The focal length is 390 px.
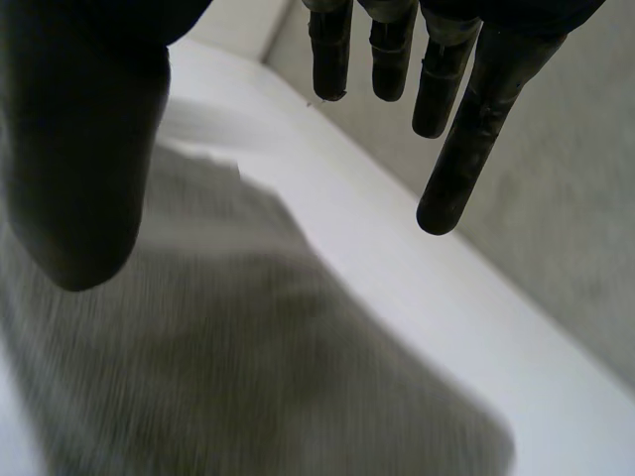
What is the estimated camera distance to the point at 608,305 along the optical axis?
0.53 m

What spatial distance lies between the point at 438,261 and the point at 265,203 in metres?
0.26

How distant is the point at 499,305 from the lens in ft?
1.72

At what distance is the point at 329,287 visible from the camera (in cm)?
37.7

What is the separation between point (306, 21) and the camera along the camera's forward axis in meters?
0.81

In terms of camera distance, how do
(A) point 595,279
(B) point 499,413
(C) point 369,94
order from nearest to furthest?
1. (B) point 499,413
2. (A) point 595,279
3. (C) point 369,94

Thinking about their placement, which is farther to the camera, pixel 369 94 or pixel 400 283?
pixel 369 94

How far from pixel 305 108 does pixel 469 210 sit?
0.37 meters

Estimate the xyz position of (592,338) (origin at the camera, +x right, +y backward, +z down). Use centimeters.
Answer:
(39.0, -54.1, 14.5)

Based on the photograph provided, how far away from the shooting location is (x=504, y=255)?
60.6cm

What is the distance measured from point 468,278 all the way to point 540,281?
0.13 m

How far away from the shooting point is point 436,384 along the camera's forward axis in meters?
0.35

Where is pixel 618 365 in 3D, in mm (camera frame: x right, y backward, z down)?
(413, -525, 177)

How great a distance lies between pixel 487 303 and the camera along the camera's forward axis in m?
0.51

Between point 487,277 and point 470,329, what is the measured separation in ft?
0.53

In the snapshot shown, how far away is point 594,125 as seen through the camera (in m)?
0.52

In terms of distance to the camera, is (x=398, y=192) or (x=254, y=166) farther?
(x=398, y=192)

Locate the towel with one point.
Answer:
[248, 367]
